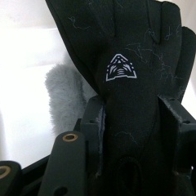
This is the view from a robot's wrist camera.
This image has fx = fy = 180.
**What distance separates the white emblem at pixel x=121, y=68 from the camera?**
About 9.4 centimeters

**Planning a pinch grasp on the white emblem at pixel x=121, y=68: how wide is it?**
About 1.4 centimeters

